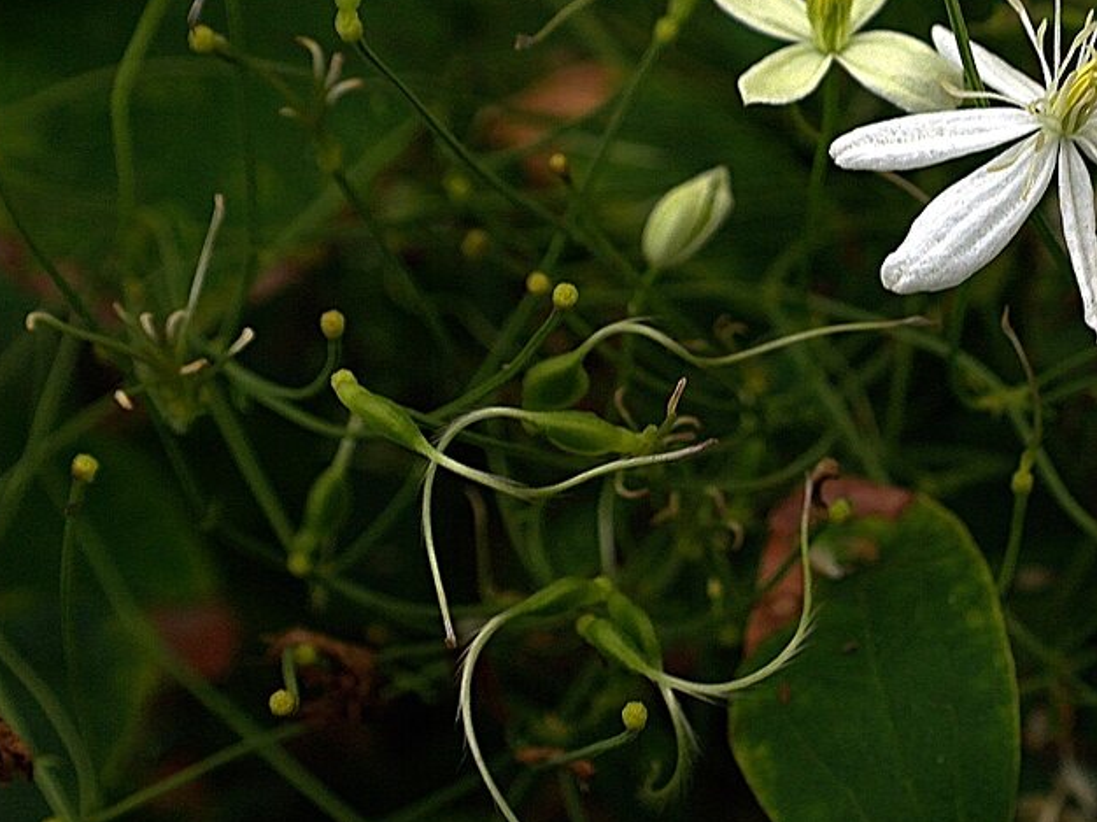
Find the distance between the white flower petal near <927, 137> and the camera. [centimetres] Estimated at 16.1 centimetres.
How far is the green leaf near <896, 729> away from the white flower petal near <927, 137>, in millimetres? About 40 millimetres, straight-line.
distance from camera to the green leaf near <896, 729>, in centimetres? Somewhere near 17.5 centimetres.
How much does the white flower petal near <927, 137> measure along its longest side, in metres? close to 0.013 metres
